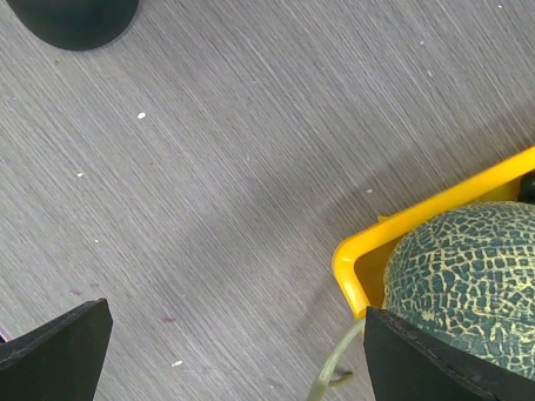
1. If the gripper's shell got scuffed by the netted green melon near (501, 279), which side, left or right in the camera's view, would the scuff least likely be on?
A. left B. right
A. left
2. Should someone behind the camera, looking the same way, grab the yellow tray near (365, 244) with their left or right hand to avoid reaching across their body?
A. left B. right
B. right
